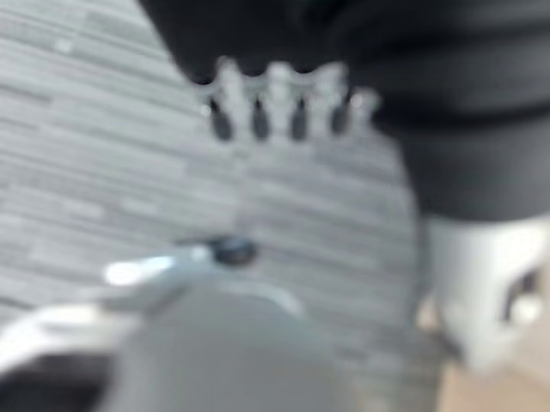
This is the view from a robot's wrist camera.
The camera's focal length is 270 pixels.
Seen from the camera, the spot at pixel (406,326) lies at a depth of 0.673 m.
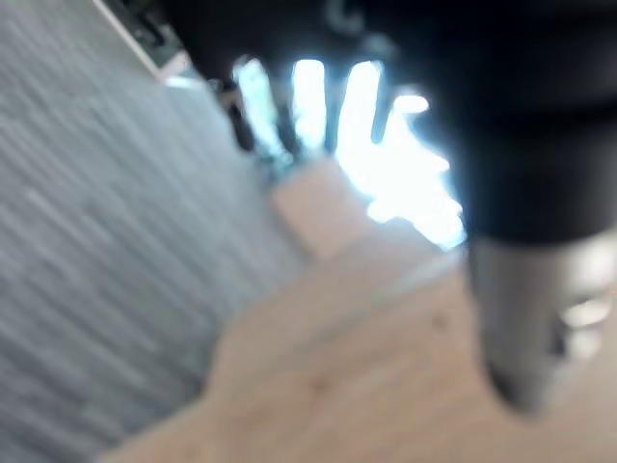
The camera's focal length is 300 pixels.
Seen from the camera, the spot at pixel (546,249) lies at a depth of 0.053 m.
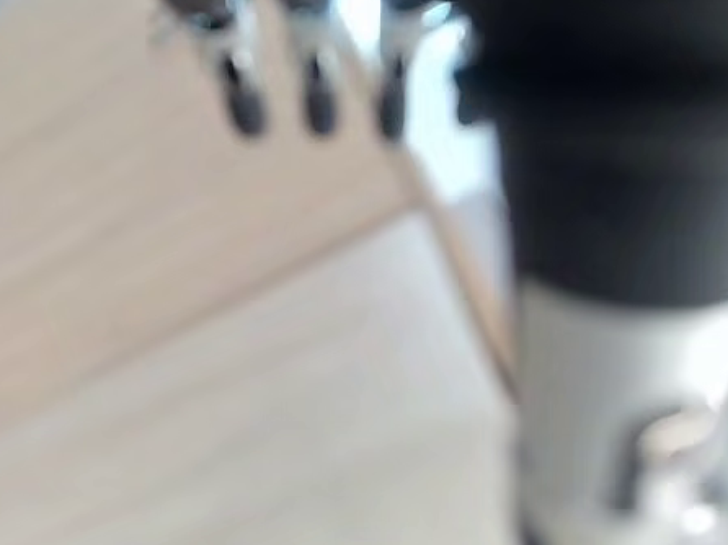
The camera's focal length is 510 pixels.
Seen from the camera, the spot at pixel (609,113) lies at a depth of 0.093 m.
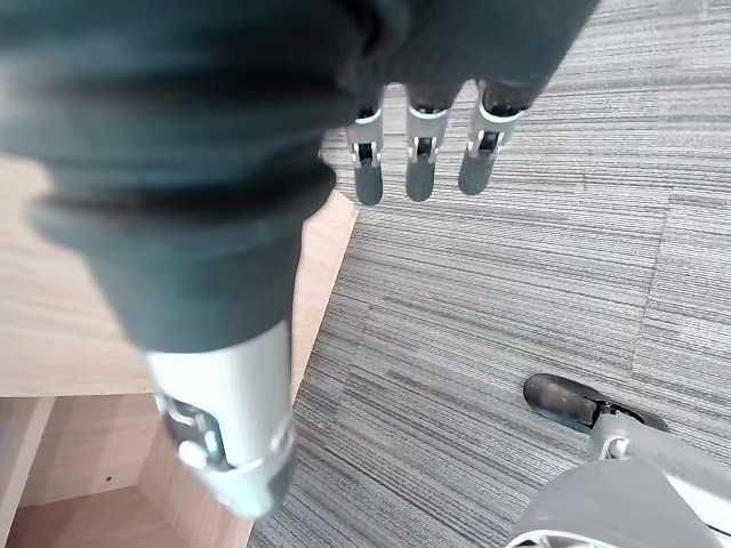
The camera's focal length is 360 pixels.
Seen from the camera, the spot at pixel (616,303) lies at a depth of 0.534 m.
